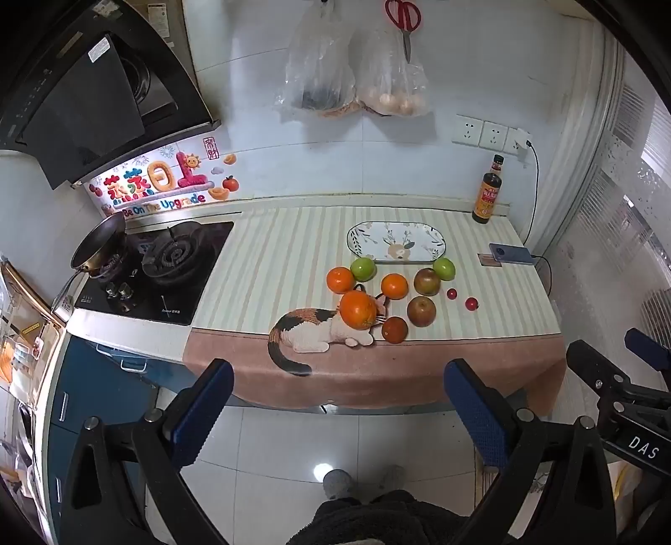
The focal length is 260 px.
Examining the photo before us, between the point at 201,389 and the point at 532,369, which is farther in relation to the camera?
the point at 532,369

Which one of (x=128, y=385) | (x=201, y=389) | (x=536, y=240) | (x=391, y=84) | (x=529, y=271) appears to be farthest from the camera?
(x=128, y=385)

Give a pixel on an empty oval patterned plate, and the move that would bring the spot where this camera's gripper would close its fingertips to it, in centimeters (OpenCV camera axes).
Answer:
(436, 243), offset (28.0, -15.4, 55.7)

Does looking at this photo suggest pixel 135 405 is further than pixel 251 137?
Yes

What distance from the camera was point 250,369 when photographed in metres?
0.512

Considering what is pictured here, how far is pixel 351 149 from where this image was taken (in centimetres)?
67.4

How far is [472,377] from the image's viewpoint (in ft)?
0.319

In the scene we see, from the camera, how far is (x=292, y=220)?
798mm

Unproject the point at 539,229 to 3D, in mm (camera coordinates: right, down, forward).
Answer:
(685, -188, 662)

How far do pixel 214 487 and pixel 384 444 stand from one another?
34.98 inches

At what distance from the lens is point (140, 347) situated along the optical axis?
1.774 ft

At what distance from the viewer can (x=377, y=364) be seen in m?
0.506

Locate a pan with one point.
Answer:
[98,245]

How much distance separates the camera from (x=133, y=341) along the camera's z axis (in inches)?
21.62

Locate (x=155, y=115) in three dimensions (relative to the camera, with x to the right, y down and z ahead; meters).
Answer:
(-0.494, -0.460, 0.450)

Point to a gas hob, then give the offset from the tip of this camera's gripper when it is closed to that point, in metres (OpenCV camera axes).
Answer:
(167, 260), offset (-0.551, -0.115, 0.571)

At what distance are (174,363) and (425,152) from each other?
2.960 ft

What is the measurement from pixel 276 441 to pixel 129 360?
78.6 cm

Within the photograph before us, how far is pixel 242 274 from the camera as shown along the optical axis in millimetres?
673

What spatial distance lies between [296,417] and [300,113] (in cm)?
123.9
